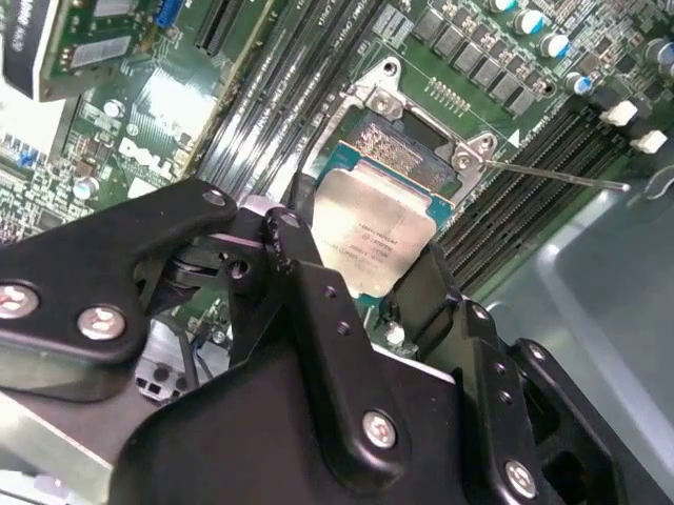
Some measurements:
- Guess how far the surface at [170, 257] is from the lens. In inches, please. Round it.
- approximately 4 inches
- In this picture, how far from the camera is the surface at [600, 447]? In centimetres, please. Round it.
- approximately 9 centimetres
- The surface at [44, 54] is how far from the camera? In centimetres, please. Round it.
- approximately 11 centimetres
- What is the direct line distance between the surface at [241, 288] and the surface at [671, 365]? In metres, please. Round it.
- approximately 0.14 metres
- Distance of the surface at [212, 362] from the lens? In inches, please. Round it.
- approximately 11 inches
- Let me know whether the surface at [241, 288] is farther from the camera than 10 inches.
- no
